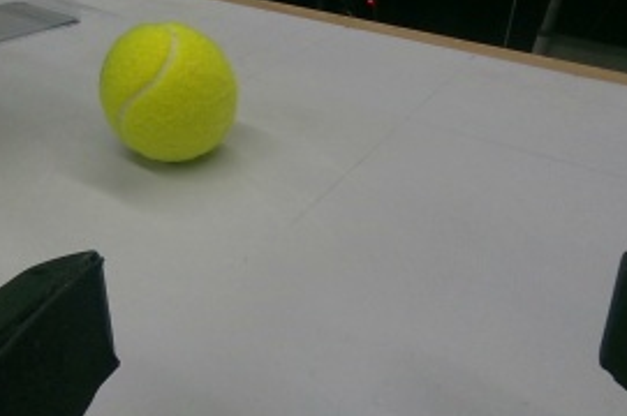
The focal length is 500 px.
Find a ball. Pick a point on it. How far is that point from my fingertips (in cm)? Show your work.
Where the fingertips would meet: pixel (353, 283), depth ≈ 11.2 cm
Ball: pixel (165, 75), depth ≈ 22.1 cm
Ahead = object depth - fingertip depth = 22.1 - 11.2 = 10.9 cm
Right of the fingertips ≈ -7.4 cm
Down from the fingertips ≈ -8.5 cm
Distance = sqrt(ahead^2 + right^2 + down^2) = sqrt(10.9^2 + (-7.4)^2 + (-8.5)^2) = 15.7 cm
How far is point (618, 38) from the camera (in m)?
1.334
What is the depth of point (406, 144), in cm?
29.1
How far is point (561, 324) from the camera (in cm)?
18.7
